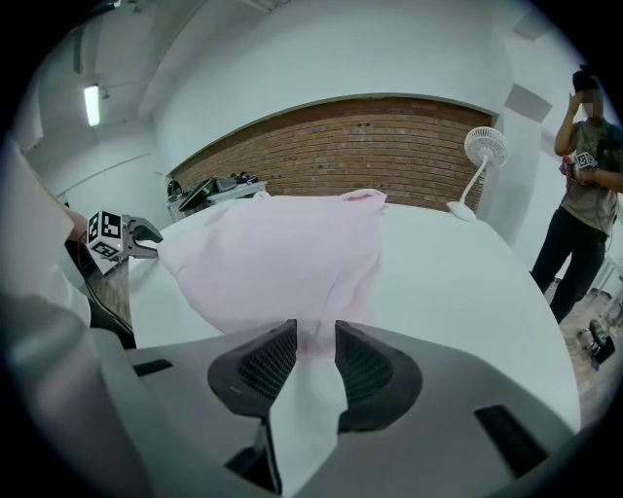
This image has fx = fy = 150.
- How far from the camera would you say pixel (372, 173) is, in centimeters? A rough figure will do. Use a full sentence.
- From where the picture was taken, pixel (372, 173) is about 117 cm away.
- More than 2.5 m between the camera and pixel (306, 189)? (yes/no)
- No
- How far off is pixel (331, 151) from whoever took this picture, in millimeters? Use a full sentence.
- Measured from the camera, pixel (331, 151) is 1196 mm away.
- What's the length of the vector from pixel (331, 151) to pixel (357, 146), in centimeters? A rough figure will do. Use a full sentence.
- The actual distance between pixel (331, 151) and pixel (357, 146) is close to 24 cm.
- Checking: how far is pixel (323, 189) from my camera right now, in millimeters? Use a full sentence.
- Pixel (323, 189) has a depth from the camera of 1434 mm.
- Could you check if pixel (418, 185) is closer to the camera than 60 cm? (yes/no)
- No
